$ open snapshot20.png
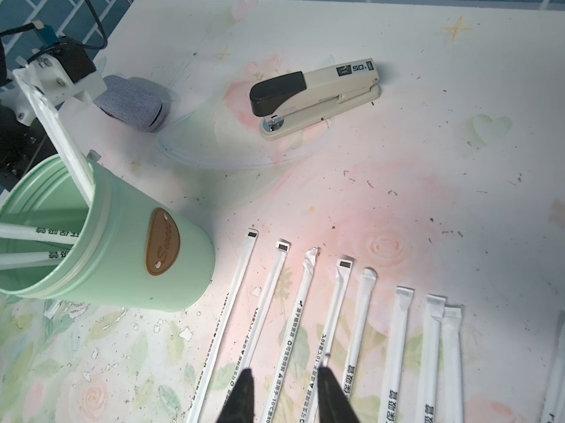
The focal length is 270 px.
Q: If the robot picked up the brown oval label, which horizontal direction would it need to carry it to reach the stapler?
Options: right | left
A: right
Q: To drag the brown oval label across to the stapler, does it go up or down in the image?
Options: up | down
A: up
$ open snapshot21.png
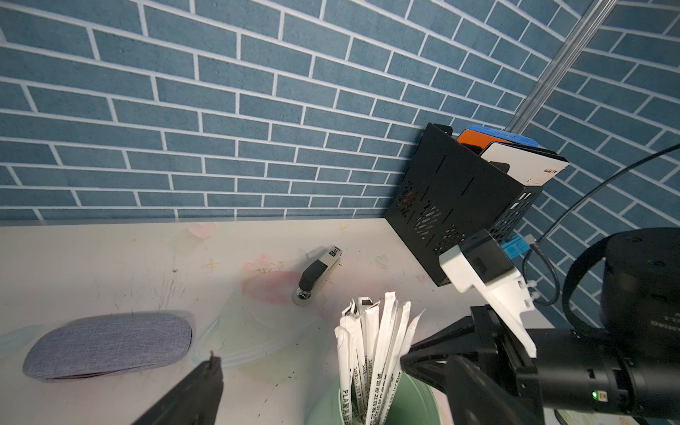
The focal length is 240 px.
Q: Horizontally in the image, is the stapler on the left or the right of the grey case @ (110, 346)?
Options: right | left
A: right
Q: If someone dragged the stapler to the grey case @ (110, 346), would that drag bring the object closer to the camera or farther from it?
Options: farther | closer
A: closer
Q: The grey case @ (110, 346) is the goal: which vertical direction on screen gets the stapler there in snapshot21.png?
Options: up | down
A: down
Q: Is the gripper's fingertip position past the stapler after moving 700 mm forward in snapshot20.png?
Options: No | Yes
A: Yes
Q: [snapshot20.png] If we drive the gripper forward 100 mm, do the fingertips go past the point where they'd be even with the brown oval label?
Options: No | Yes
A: No
